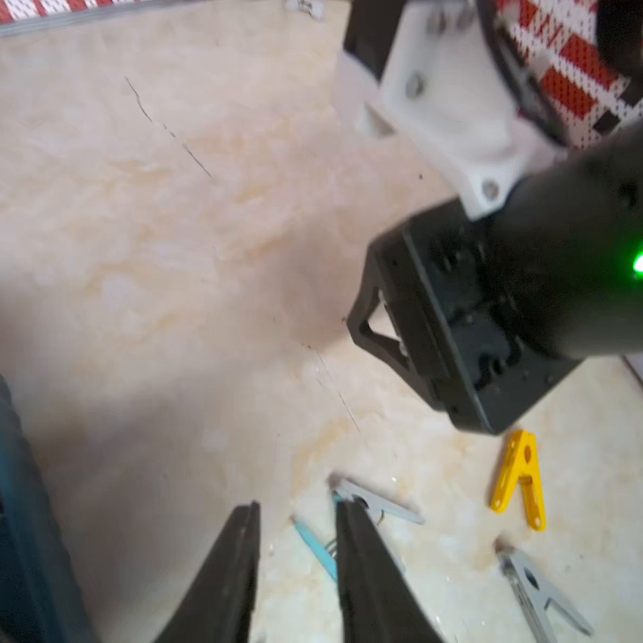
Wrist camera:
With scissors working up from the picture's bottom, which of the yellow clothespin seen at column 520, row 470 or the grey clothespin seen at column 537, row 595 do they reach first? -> the grey clothespin
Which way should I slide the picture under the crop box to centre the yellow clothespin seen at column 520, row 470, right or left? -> left
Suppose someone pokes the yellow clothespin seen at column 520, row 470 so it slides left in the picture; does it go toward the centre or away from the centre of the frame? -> toward the centre
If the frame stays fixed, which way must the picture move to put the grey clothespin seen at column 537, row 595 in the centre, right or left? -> left
